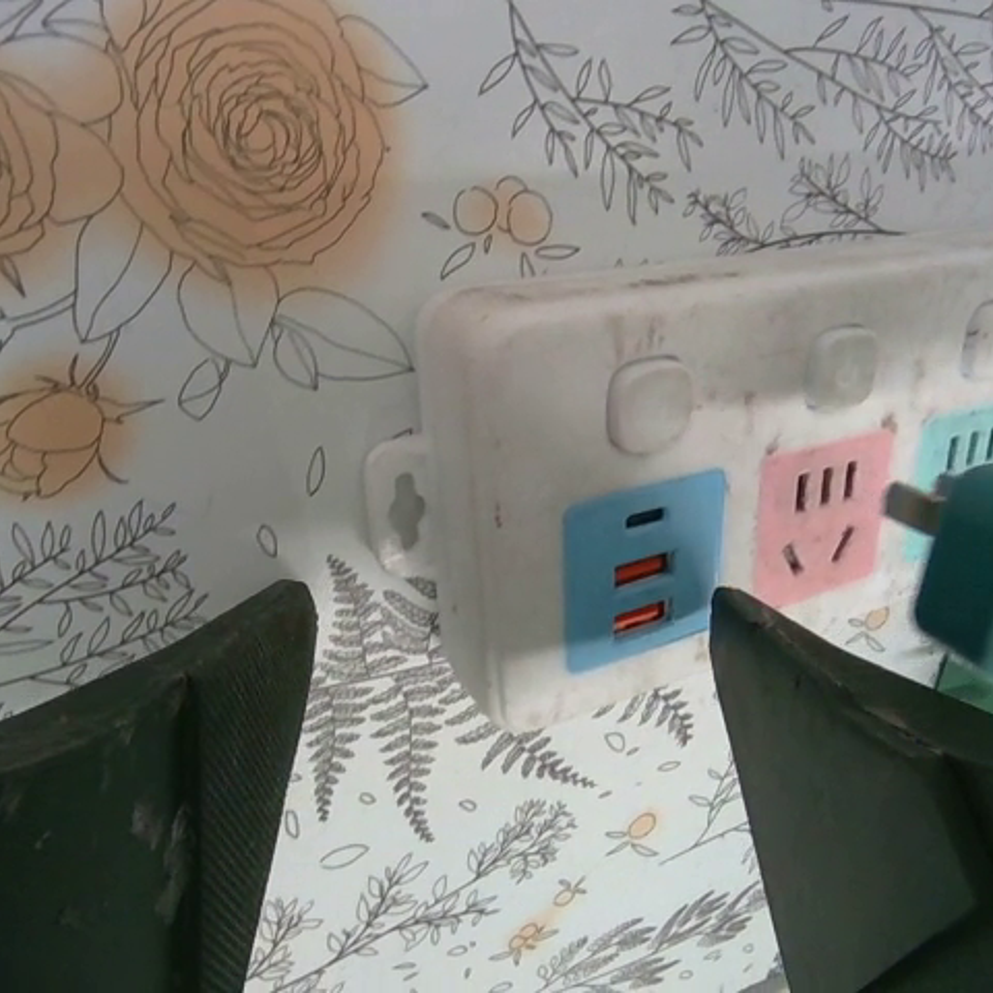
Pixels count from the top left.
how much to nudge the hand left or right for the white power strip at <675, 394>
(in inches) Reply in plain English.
Seen from the wrist camera, the white power strip at <675, 394> is offset from the fingertips by 1.1 inches right.

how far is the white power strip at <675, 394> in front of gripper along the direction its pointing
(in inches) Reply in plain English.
Along where the gripper points, the separation between its tips and the white power strip at <675, 394> is 0.7 inches.

